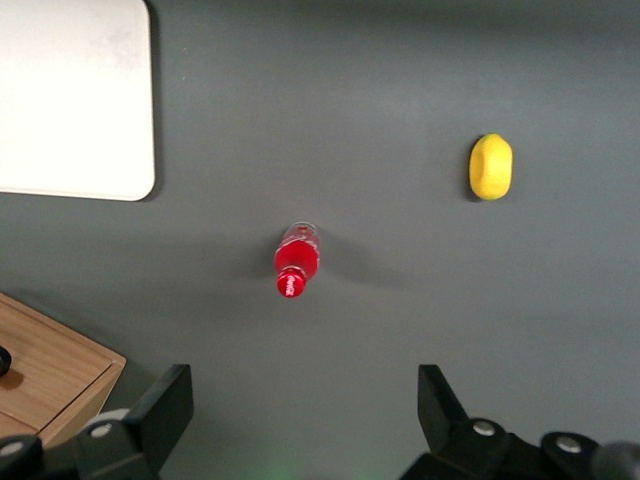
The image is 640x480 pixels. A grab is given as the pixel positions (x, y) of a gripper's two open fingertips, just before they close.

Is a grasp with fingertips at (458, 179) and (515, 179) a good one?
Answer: Yes

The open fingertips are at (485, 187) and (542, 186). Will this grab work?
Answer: No

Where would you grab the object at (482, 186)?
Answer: [[459, 169], [516, 169]]

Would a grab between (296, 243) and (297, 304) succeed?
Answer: Yes

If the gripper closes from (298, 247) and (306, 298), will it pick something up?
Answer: Yes

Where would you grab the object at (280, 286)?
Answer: [[270, 269], [315, 280]]

